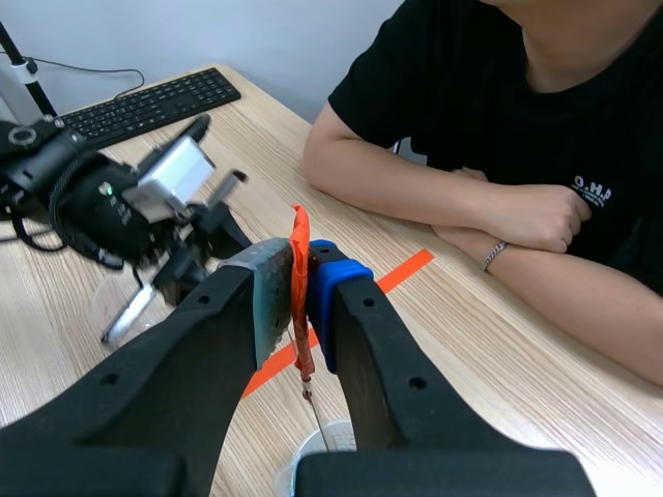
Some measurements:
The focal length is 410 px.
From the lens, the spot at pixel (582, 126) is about 430 millimeters away.
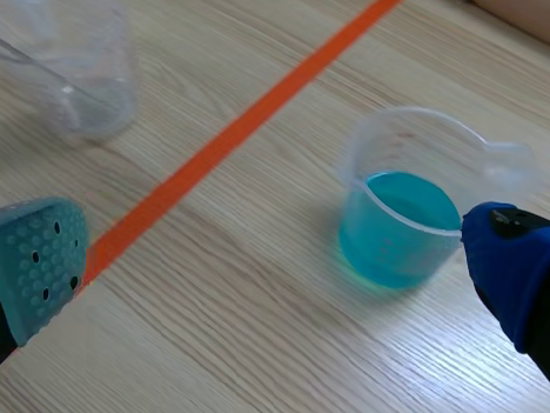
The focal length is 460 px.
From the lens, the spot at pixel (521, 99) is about 404 millimeters away.
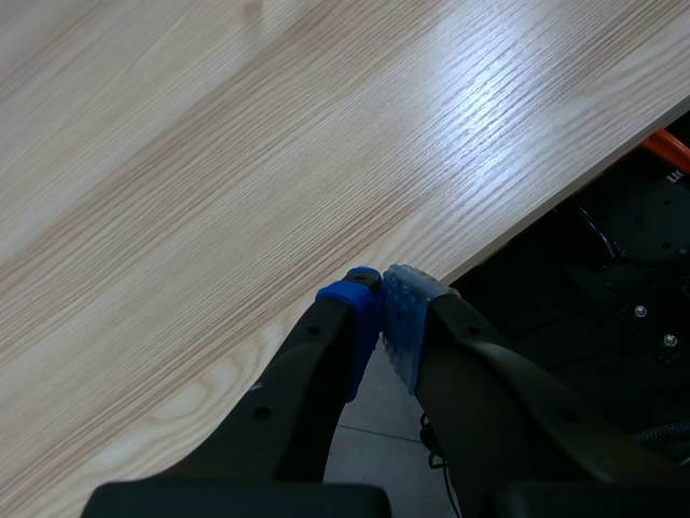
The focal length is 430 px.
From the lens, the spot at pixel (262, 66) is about 279 millimeters away.
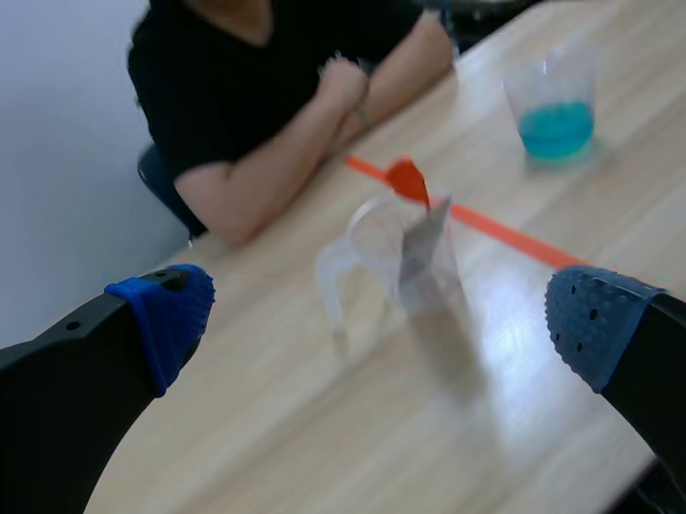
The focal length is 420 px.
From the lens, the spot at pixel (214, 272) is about 588 millimeters away.
